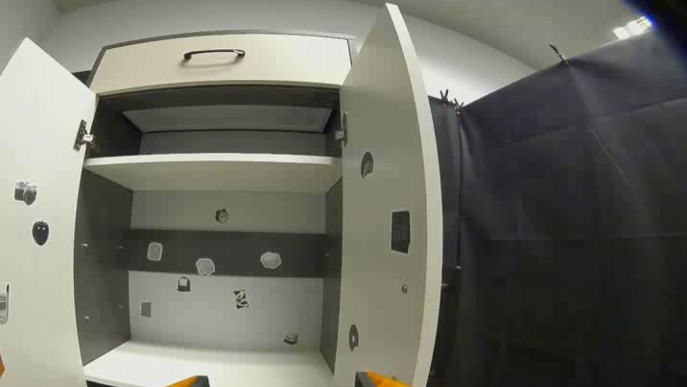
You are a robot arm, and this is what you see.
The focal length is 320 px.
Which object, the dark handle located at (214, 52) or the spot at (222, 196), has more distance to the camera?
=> The spot at (222, 196), by depth.
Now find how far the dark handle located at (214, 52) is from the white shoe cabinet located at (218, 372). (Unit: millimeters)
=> It comes to 709 mm.
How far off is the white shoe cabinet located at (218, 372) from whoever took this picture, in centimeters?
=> 46.2 cm.
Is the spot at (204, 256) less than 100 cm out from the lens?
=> Yep.
